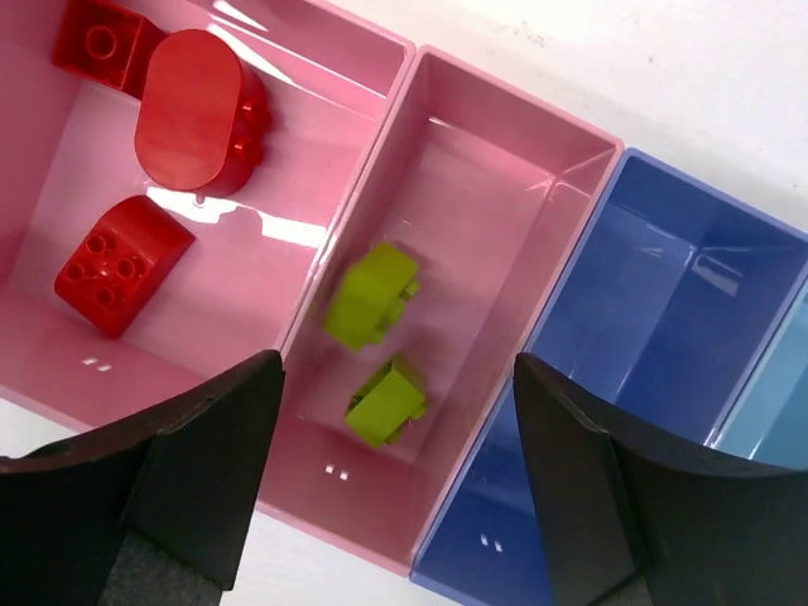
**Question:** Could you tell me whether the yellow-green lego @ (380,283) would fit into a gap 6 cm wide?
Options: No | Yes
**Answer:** Yes

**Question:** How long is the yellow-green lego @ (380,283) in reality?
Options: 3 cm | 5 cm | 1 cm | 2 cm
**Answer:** 5 cm

